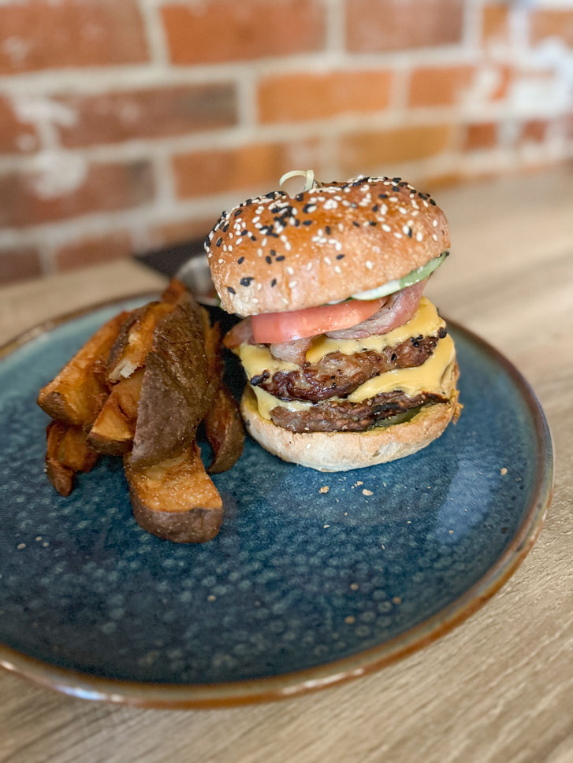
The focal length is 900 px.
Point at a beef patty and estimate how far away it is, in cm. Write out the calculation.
Pixel: (344, 371)
Endpoints: (253, 385), (445, 335)
Size in pixels = √((445 - 253)² + (385 - 335)²) = 198 px
True size ≈ 9.9 cm
Depth = focal length · true size / size in pixels = 900 · 9.9 / 198 = 45.0 cm
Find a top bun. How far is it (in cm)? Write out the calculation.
Pixel: (321, 243)
Endpoints: (212, 269), (444, 217)
Size in pixels = √((444 - 212)² + (269 - 217)²) = 238 px
True size ≈ 11.4 cm
Depth = focal length · true size / size in pixels = 900 · 11.4 / 238 = 43.1 cm
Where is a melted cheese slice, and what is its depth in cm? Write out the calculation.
Pixel: (345, 347)
Endpoints: (243, 364), (443, 320)
Size in pixels = √((443 - 243)² + (364 - 320)²) = 205 px
True size ≈ 10.5 cm
Depth = focal length · true size / size in pixels = 900 · 10.5 / 205 = 46.1 cm
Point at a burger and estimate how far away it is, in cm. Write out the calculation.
Pixel: (337, 320)
Endpoints: (306, 173), (363, 466)
Size in pixels = √((363 - 306)² + (466 - 173)²) = 298 px
True size ≈ 14.8 cm
Depth = focal length · true size / size in pixels = 900 · 14.8 / 298 = 44.7 cm
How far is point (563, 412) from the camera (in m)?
0.49
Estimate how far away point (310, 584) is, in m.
0.38
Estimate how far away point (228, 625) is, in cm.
36.5
